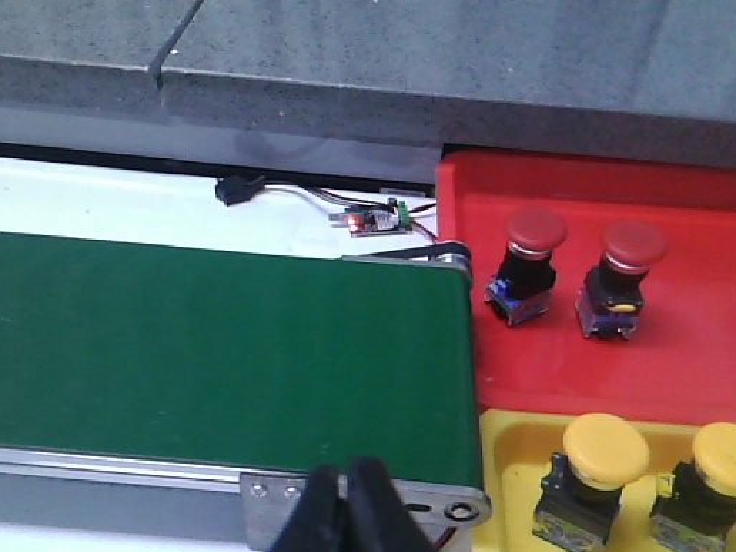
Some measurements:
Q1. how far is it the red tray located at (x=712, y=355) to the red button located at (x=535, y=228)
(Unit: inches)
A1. It's about 5.8 in.

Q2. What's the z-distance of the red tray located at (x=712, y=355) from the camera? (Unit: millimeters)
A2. 457 mm, roughly.

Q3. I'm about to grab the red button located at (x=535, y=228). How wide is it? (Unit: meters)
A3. I'd say 0.035 m.

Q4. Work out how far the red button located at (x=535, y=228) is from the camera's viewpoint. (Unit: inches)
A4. I'd say 16.8 in.

